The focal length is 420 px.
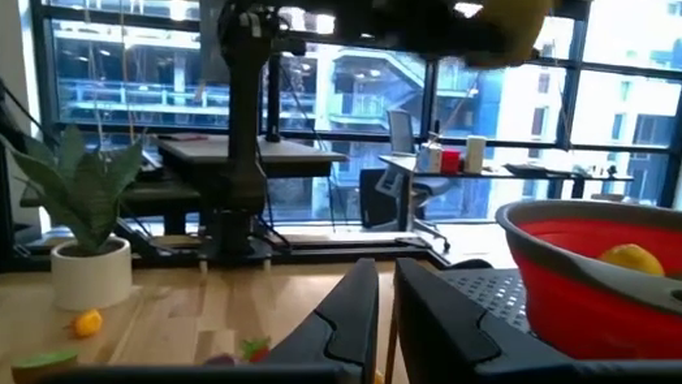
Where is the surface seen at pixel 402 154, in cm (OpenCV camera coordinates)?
(49.8, -30.1, 338.0)

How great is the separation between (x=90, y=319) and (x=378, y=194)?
3052 millimetres

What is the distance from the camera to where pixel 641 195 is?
4.104 m

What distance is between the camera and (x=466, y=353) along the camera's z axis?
60 millimetres

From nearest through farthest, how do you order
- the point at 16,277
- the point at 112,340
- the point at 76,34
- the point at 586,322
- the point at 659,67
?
the point at 586,322, the point at 112,340, the point at 16,277, the point at 76,34, the point at 659,67

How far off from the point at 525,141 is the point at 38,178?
3.926 meters

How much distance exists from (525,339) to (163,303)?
2.016ft

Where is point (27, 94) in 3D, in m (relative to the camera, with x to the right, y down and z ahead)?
(-2.215, -0.690, 3.029)

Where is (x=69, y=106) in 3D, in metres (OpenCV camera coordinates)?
(-2.098, -0.663, 3.305)

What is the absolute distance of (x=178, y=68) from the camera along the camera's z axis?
3.366m

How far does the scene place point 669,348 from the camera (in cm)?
18.7

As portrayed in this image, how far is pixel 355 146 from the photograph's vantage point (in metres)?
3.646

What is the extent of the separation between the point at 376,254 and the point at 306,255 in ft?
0.448

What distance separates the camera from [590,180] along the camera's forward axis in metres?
2.898

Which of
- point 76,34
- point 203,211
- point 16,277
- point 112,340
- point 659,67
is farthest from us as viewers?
point 659,67

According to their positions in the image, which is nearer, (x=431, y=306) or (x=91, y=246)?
(x=431, y=306)

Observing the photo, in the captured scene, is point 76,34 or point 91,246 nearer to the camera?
point 91,246

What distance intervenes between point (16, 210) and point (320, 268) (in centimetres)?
49.7

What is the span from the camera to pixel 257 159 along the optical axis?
715 mm

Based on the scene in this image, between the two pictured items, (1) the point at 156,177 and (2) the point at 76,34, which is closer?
(1) the point at 156,177

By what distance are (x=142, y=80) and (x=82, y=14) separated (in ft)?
1.997

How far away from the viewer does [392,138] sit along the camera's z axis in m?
3.507

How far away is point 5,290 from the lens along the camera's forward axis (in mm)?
614
